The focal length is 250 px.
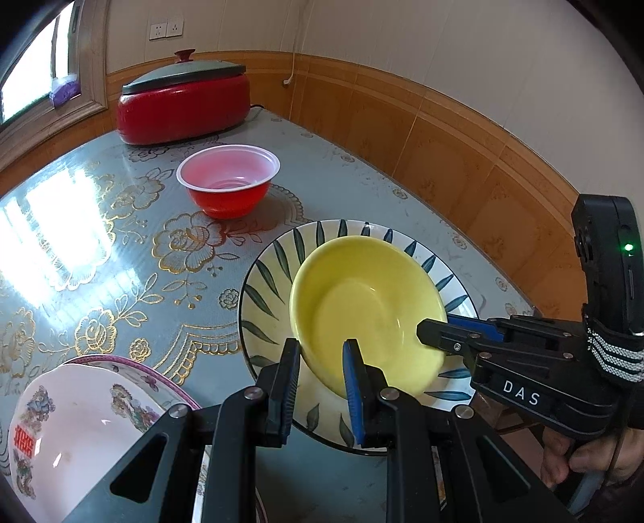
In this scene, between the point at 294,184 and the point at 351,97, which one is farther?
the point at 351,97

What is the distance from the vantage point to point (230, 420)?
6.3 centimetres

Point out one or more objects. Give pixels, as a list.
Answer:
- table [100,225]

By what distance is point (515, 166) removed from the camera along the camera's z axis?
63.8 cm

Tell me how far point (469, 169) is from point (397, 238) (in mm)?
897

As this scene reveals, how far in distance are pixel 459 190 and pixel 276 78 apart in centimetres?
123.9

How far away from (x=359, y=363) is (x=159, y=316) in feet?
0.58

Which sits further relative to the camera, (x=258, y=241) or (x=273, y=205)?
(x=273, y=205)

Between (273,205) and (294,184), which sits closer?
(273,205)

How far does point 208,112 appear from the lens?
35.8cm

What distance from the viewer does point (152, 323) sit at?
0.573 feet

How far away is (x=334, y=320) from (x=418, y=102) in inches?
43.30

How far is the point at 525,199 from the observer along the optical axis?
666 millimetres

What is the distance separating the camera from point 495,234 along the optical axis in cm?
83.4

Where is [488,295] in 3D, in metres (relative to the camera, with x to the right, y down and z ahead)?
(0.225, 0.021, 0.277)

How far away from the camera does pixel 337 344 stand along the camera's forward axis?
173 mm

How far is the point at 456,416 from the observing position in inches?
2.49

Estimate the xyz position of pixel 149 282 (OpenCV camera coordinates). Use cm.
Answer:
(-16.4, 0.2, 19.7)
